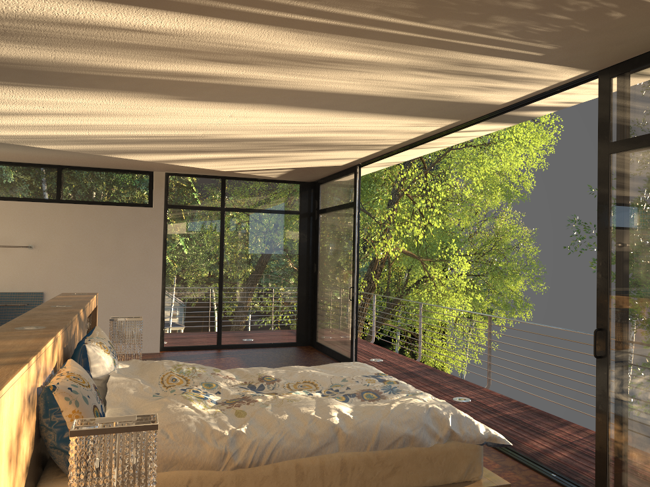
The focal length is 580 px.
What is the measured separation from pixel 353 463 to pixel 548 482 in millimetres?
1578

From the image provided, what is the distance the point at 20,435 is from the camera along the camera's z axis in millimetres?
2050

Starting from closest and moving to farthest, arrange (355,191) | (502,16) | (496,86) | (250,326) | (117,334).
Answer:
(502,16)
(496,86)
(117,334)
(355,191)
(250,326)

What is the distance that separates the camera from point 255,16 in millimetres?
1882

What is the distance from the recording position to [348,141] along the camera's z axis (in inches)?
196

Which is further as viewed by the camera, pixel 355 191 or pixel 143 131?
pixel 355 191

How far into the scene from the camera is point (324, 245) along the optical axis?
834 cm

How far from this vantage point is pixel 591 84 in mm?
3673

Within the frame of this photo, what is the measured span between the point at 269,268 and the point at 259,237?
0.49 metres

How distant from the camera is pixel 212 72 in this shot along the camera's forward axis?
247 cm

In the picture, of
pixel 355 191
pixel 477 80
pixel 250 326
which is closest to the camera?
pixel 477 80

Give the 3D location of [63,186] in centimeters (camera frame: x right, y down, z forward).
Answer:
(-342, -75, 789)

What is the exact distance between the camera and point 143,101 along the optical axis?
2.84m

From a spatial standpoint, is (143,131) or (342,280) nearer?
(143,131)

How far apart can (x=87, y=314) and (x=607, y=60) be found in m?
4.01

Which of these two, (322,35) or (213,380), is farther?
(213,380)

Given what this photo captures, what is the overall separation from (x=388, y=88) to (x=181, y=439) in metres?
2.02

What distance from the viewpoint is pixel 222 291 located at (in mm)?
8487

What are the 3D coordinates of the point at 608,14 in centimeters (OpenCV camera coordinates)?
(112, -91, 223)

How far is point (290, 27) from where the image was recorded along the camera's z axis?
6.62 ft

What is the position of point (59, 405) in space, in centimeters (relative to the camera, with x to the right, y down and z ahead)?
(-106, 65, 241)

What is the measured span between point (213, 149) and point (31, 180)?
4334mm

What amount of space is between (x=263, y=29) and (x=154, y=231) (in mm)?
6496
